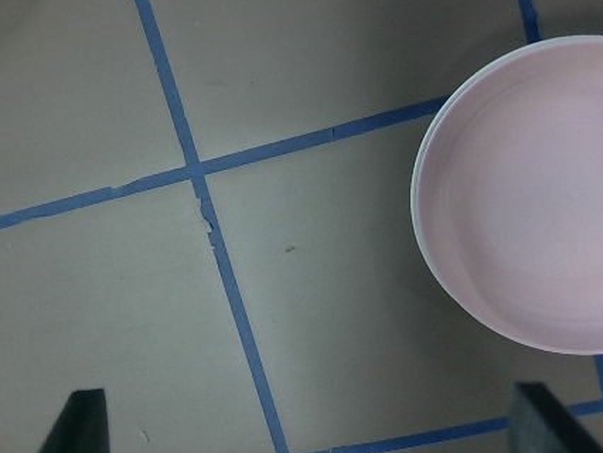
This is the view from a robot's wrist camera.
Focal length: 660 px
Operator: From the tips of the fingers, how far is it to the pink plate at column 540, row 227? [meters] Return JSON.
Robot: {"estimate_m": 0.334}
